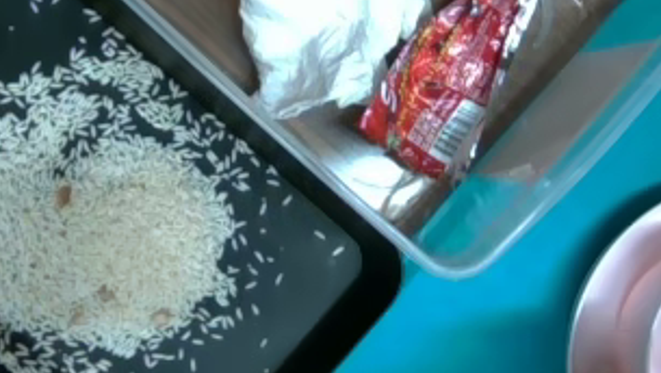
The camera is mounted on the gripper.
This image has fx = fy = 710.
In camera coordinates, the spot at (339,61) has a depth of 327mm.
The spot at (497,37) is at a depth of 328mm.
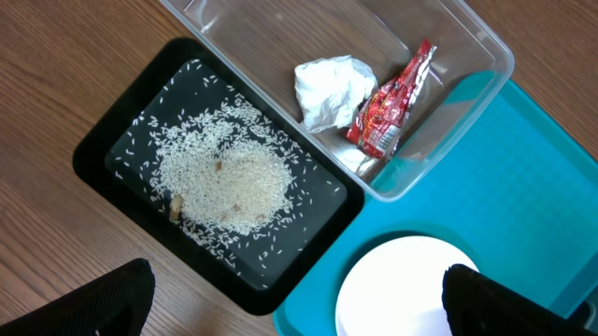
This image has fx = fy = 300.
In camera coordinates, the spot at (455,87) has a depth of 355mm.
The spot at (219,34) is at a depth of 352mm.
